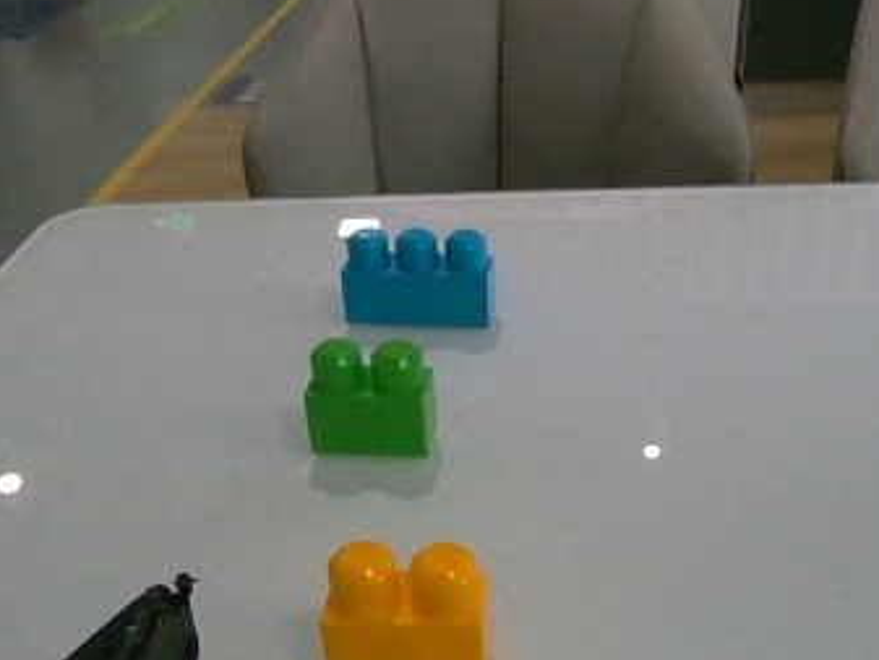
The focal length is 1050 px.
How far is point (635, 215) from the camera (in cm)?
84.9
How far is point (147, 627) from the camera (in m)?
0.09
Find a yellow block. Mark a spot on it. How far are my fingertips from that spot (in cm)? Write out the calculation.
Where the fingertips would meet: at (588, 570), depth ≈ 10.2 cm
Yellow block: at (405, 616), depth ≈ 40.2 cm
Ahead = object depth − fingertip depth = 40.2 − 10.2 = 30.0 cm
Right of the fingertips ≈ -4.4 cm
Down from the fingertips ≈ 8.1 cm
Total distance = √(ahead² + right² + down²) = √(30.0² + (-4.4)² + 8.1²) = 31.4 cm
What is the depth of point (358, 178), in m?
1.04
